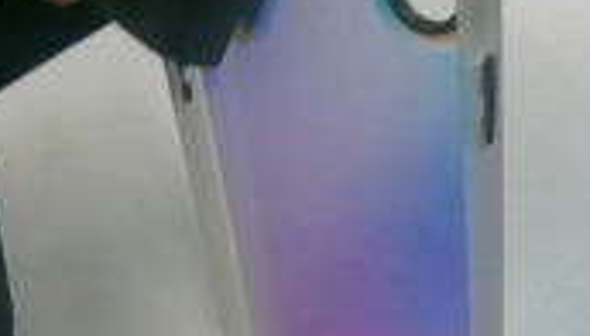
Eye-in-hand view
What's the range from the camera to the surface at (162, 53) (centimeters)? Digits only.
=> 14.6
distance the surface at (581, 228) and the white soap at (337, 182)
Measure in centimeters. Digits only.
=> white soap not visible
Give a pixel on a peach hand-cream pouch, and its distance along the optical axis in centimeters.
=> can't see any peach hand-cream pouch
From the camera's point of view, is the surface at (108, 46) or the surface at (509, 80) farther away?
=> surface at (108, 46)
